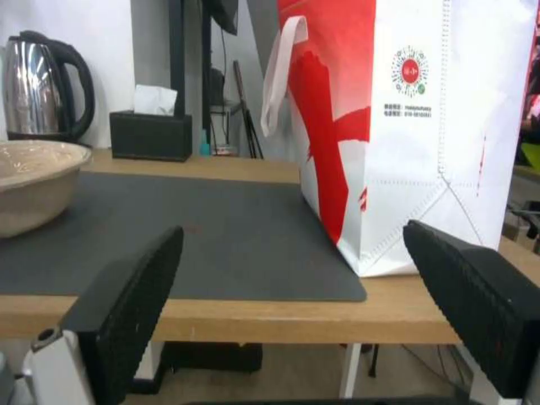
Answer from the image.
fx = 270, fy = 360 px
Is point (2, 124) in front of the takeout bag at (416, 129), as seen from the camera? no
